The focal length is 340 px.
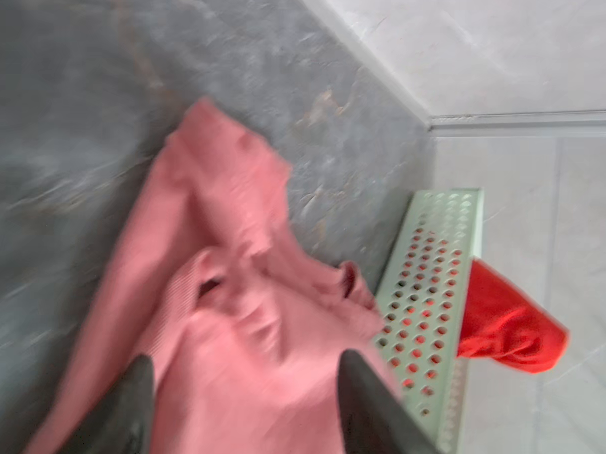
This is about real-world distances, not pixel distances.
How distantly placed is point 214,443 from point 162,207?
0.086 metres

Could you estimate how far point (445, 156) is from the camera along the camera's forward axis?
718 mm

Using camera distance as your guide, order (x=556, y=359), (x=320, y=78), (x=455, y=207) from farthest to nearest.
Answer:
(x=455, y=207), (x=556, y=359), (x=320, y=78)

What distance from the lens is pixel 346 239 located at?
313 mm

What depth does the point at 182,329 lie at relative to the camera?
112 millimetres

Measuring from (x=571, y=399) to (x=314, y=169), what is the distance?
67.3 centimetres

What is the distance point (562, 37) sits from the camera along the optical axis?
332 millimetres

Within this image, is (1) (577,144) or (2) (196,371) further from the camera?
(1) (577,144)

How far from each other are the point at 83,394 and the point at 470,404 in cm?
78.3

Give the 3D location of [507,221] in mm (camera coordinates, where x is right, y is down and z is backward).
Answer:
(360, -15, -687)

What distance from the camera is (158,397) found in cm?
11.4

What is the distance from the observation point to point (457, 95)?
20.48 inches

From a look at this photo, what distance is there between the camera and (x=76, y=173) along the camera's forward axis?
97 mm

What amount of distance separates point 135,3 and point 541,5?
0.308m

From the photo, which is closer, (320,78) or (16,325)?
(16,325)

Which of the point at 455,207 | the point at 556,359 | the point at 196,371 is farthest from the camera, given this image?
the point at 455,207

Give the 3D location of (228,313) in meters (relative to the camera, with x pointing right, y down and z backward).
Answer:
(-0.028, 0.029, -0.122)

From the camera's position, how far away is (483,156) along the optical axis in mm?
691

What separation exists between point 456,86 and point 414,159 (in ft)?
0.341

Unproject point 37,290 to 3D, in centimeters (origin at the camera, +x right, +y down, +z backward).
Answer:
(-8.0, 1.8, -9.3)

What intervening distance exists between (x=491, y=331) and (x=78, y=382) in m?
0.417

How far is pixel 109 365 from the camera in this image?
10.7 centimetres

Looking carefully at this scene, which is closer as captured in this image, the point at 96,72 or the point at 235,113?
the point at 96,72
